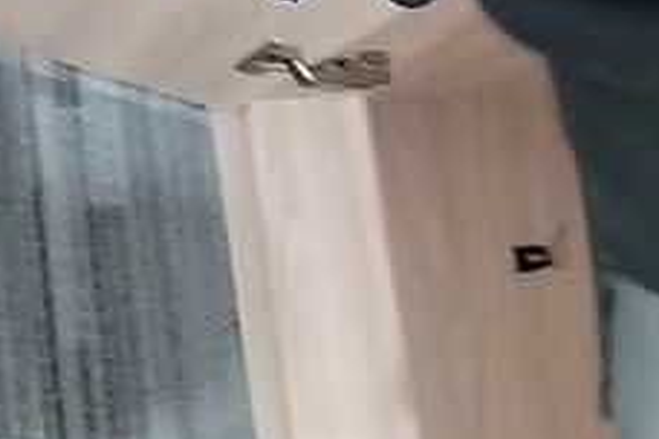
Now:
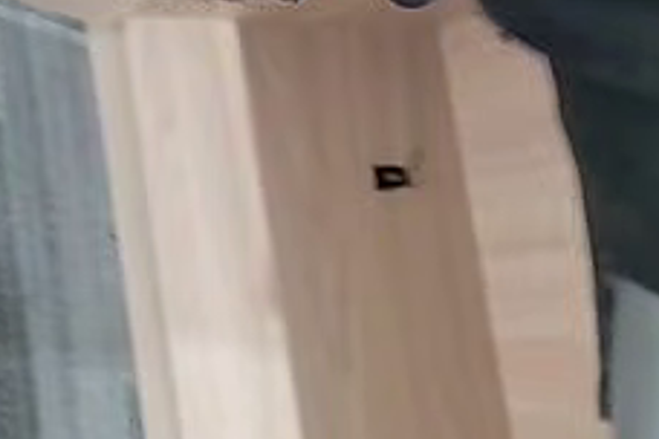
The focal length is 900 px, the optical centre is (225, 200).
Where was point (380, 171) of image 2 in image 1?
[520, 252]
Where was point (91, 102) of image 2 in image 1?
[214, 184]
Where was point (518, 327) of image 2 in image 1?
out of view
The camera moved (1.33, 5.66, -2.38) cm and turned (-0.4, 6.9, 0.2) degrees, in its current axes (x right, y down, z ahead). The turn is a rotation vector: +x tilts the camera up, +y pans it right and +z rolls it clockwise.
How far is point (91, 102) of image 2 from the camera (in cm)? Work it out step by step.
Match in image 1: (214, 184)
Lens distortion: small
Without the rotation = (214, 184) rotated by (0.4, -6.9, -0.2) degrees = (105, 178)
Shift in y = 178 - 102 = 76 px
Pixels from centre = 178 - 200 = -22 px
Depth = (focal length * move down - pixels from centre * move ahead) / shift = (900 * 5.66 - (-22) * (-2.38)) / 76 = (5094 - 52.36) / 76 = 5041.64 / 76 = 66.3 cm
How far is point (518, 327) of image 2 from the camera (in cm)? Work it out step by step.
Match in image 1: out of view, so can't triangulate
Depth ~ 71.0 cm
